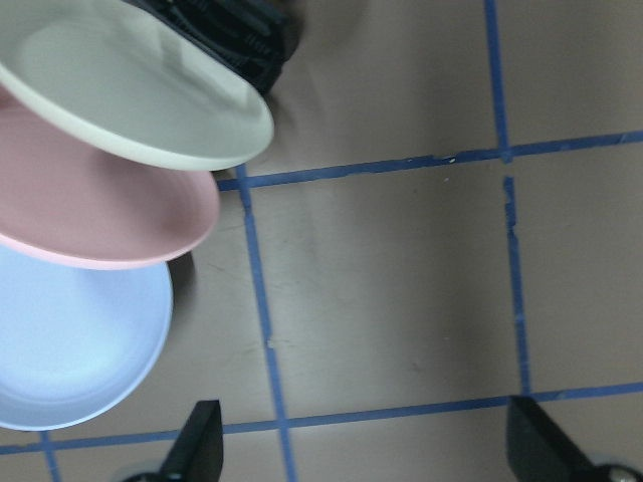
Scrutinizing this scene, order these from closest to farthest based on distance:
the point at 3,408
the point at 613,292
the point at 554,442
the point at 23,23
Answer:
the point at 554,442
the point at 23,23
the point at 3,408
the point at 613,292

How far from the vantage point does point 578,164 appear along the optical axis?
0.424m

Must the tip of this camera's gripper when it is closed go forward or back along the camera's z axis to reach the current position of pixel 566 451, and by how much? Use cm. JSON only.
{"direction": "back", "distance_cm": 4.7}

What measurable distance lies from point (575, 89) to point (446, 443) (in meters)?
0.355

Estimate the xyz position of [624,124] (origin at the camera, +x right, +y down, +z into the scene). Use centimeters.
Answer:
(27.0, -10.7, 41.8)

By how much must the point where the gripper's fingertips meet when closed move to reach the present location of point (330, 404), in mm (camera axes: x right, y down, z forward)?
(-7, 102, 301)

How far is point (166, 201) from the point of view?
371mm

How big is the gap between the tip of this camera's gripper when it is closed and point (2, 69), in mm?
248

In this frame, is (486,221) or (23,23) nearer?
(23,23)

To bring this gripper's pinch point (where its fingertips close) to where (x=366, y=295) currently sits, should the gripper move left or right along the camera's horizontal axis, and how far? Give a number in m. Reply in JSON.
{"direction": "right", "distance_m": 0.028}

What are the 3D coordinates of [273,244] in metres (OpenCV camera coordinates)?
(-0.048, 0.002, 0.441)

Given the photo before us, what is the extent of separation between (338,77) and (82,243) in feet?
0.835

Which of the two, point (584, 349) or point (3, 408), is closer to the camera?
point (3, 408)

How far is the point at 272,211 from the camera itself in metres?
0.436

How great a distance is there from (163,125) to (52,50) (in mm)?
87

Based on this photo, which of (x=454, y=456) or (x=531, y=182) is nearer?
(x=531, y=182)

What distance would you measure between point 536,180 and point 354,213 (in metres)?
0.169

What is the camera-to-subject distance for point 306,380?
1.505 ft

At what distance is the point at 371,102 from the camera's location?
42.0cm

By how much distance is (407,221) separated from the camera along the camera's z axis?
0.435 metres

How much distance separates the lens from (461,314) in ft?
1.464

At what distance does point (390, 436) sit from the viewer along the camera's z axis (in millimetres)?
465

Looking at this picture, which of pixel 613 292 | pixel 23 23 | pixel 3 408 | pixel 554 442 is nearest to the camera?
pixel 554 442

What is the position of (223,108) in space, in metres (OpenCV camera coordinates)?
(-0.084, -0.112, 0.388)

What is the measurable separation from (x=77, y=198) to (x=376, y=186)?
24.5 centimetres

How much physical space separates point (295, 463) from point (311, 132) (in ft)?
1.077

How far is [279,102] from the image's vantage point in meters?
0.422
